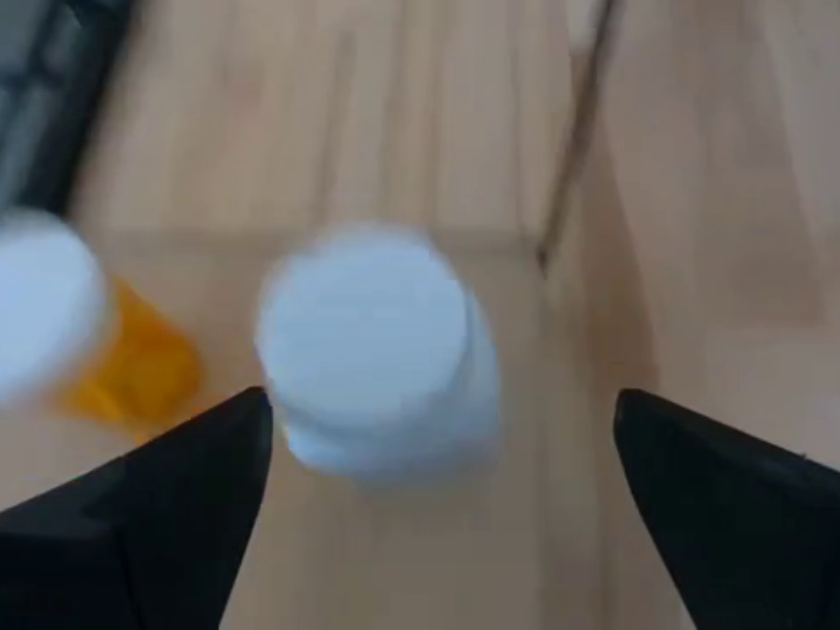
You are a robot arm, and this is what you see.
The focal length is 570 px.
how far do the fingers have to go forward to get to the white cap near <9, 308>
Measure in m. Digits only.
0.029
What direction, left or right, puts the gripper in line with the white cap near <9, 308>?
left
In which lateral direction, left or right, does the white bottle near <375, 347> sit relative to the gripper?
left
